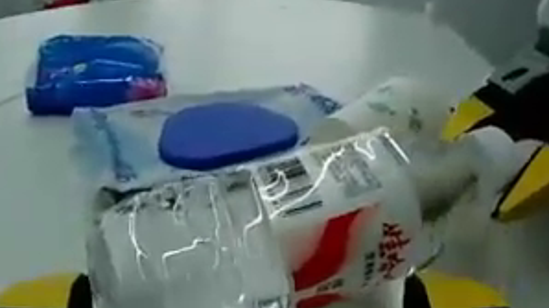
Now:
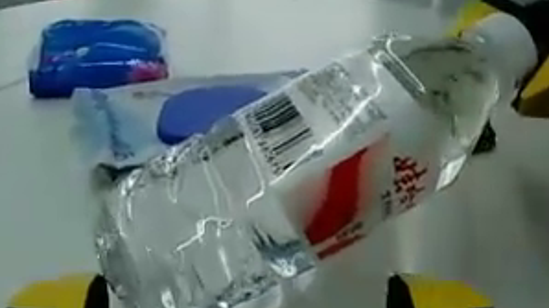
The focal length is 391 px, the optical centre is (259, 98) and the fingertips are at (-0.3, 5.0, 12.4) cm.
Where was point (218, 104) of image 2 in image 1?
[219, 125]
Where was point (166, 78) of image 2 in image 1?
[165, 96]
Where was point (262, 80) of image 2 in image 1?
[260, 96]
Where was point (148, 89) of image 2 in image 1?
[147, 107]
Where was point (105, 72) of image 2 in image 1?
[104, 90]
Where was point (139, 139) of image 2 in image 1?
[140, 159]
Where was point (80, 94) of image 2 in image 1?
[79, 114]
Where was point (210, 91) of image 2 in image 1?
[210, 108]
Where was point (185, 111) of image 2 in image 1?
[185, 130]
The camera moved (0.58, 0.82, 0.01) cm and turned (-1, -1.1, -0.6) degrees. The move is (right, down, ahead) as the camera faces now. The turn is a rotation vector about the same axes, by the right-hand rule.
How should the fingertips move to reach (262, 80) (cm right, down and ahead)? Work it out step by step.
Same point in image 1: (260, 96)
Lens distortion: small
With the camera's turn undone = (260, 96) rotated by (1, 1.1, 0.6) degrees = (268, 89)
Disparity in y = 89 - 80 = 9 px, too small to triangulate
Estimated depth ~ 34.4 cm
Right of the camera = (x - centre x) * depth / focal length = (262 - 259) * 34.4 / 391 = 0.3 cm
Down from the camera = (y - centre y) * depth / focal length = (80 - 98) * 34.4 / 391 = -1.6 cm
Offset = (right, down, depth) - fingertips = (0.3, -1.6, 34.4) - (-0.3, 5.0, 12.4) = (0.6, -6.6, 22.0) cm
Between the fingers? no
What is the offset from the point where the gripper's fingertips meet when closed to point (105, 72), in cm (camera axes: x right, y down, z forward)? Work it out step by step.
Same point in image 1: (104, 90)
Lens distortion: small
With the camera's turn undone = (104, 90) rotated by (1, 1.1, 0.6) degrees = (113, 82)
Disparity in y = 82 - 72 = 10 px
Pixels from centre = 82 - 98 = -16 px
Depth = (focal length * move down - pixels from centre * move ahead) / disparity = (391 * 0.82 - (-16) * 0.01) / 10 = (320.62 - (-0.16)) / 10 = 320.78 / 10 = 32.1 cm
Right of the camera ~ -13.3 cm
Down from the camera ~ -2.2 cm
Offset = (right, down, depth) - fingertips = (-13.3, -2.2, 32.1) - (-0.3, 5.0, 12.4) = (-13.0, -7.2, 19.7) cm
Between the fingers? no
